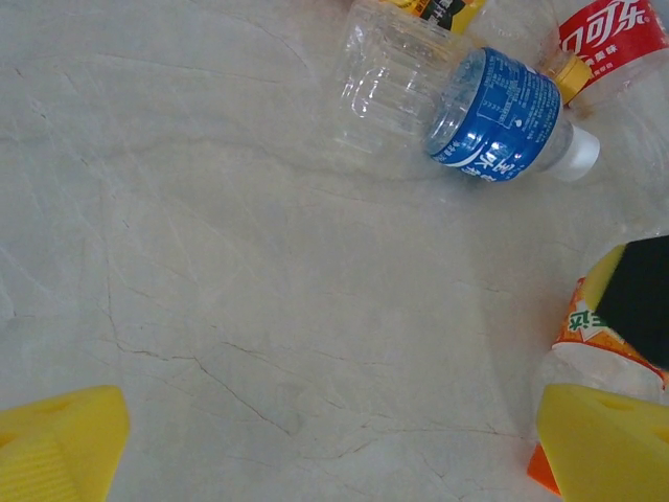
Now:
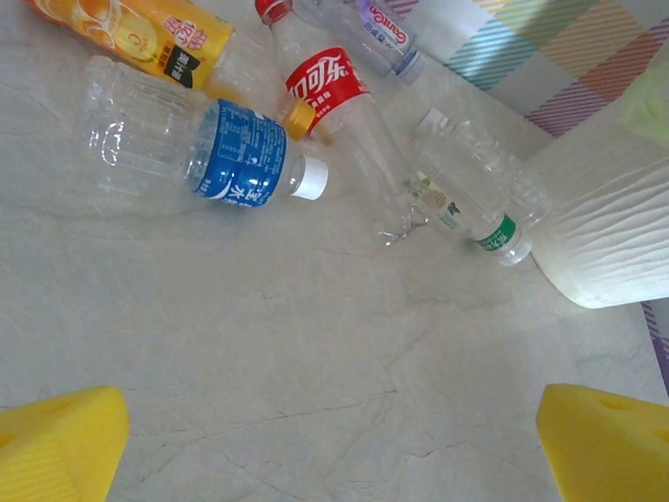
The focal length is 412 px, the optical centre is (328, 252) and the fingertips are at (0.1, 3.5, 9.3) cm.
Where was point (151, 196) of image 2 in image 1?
[384, 156]
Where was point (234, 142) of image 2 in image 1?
[499, 99]
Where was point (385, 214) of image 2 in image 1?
[650, 215]
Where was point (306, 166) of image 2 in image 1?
[573, 139]
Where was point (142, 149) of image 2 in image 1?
[394, 100]
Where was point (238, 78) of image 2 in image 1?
[504, 26]
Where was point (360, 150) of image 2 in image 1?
[640, 126]
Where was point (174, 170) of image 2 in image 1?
[421, 128]
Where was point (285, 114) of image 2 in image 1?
[552, 73]
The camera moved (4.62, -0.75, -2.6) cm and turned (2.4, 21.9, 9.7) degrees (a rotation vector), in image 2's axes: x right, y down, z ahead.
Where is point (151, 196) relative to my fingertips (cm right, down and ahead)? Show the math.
In image 1: (384, 156)
Lens distortion: small
Corrected for the turn = (384, 156) rotated by (-2.4, -21.9, -9.7) degrees = (209, 177)
Disparity in x = 209 - 151 = 58 px
Pixels from centre = 209 - 328 = -119 px
Depth = (focal length · move right - pixels from centre · move ahead) / disparity = (412 · 4.62 - (-119) · (-2.6)) / 58 = (1903.44 - 309.4) / 58 = 1594.04 / 58 = 27.5 cm
Right of the camera = (x - centre x) · depth / focal length = (151 - 328) · 27.5 / 412 = -11.8 cm
Down from the camera = (y - centre y) · depth / focal length = (196 - 252) · 27.5 / 412 = -3.7 cm
Offset = (right, down, depth) - fingertips = (-11.8, -3.7, 27.5) - (0.1, 3.5, 9.3) = (-11.9, -7.2, 18.2) cm
Between the fingers? no
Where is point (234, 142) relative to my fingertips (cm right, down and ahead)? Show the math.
In image 1: (499, 99)
Lens distortion: small
Corrected for the turn = (499, 99) rotated by (-2.4, -21.9, -9.7) degrees = (308, 116)
Disparity in x = 308 - 234 = 74 px
Pixels from centre = 308 - 328 = -20 px
Depth = (focal length · move right - pixels from centre · move ahead) / disparity = (412 · 4.62 - (-20) · (-2.6)) / 74 = (1903.44 - 52) / 74 = 1851.44 / 74 = 25.0 cm
Right of the camera = (x - centre x) · depth / focal length = (234 - 328) · 25.0 / 412 = -5.7 cm
Down from the camera = (y - centre y) · depth / focal length = (142 - 252) · 25.0 / 412 = -6.7 cm
Offset = (right, down, depth) - fingertips = (-5.7, -6.7, 25.0) - (0.1, 3.5, 9.3) = (-5.8, -10.2, 15.7) cm
Between the fingers? no
